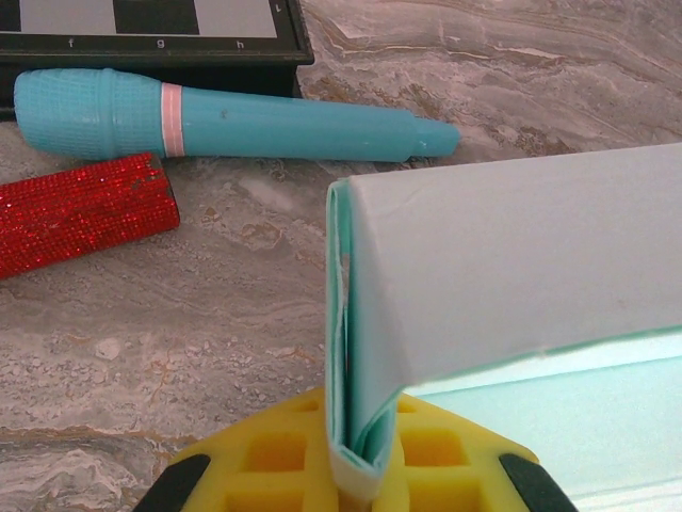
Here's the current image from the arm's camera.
measured depth of the spot at pixel 471,66	0.322 m
excess range of the spot at pixel 548,77 relative to the spot at pixel 536,230	0.280 m
est. distance the spot at pixel 536,230 to the spot at pixel 304,228	0.190 m
nearest pick (the spot at pixel 304,228, the spot at pixel 243,413)	the spot at pixel 243,413
estimated 3D distance, the spot at pixel 243,413 to the spot at pixel 548,77	0.342 m
Euclidean distance the spot at pixel 157,409 to the spot at pixel 471,66	0.314 m
the spot at pixel 71,202 depth (from camera)	0.179 m
